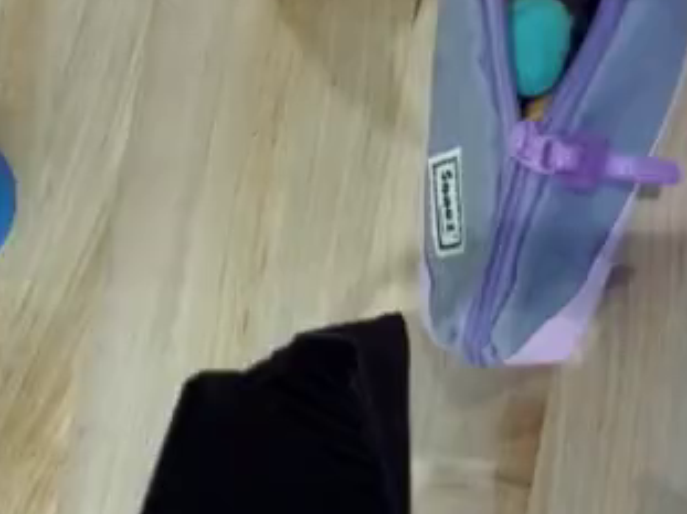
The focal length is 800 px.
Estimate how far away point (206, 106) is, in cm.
39.7
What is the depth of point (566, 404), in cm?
34.8
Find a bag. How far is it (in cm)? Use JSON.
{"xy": [535, 179], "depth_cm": 25.9}
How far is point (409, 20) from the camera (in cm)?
37.5
